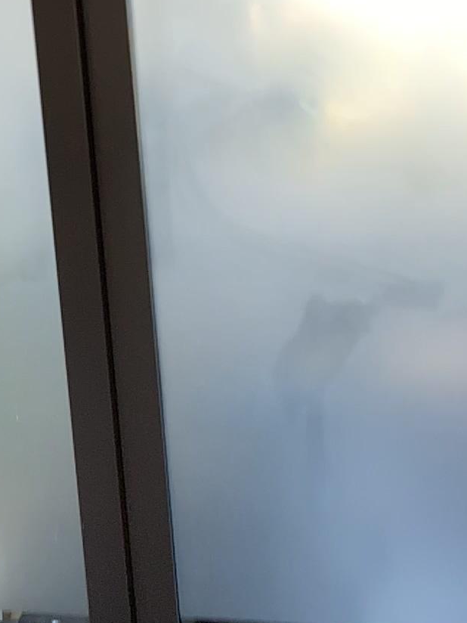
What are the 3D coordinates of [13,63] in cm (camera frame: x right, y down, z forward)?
(-37, -42, 200)

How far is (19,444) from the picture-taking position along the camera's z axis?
2.20 m

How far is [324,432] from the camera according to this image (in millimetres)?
2095

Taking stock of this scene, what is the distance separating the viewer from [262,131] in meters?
1.97

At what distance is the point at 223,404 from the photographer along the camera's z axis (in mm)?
2119

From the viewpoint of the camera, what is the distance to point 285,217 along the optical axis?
201 centimetres

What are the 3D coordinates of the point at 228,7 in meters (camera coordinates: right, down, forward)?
(-0.01, -0.49, 1.93)

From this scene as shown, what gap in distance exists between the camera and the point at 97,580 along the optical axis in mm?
2214

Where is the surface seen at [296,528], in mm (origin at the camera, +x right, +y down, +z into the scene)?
(108, 375, 2146)

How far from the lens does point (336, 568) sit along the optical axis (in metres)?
2.15

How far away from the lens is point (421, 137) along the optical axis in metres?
1.93

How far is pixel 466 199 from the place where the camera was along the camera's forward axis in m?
1.94
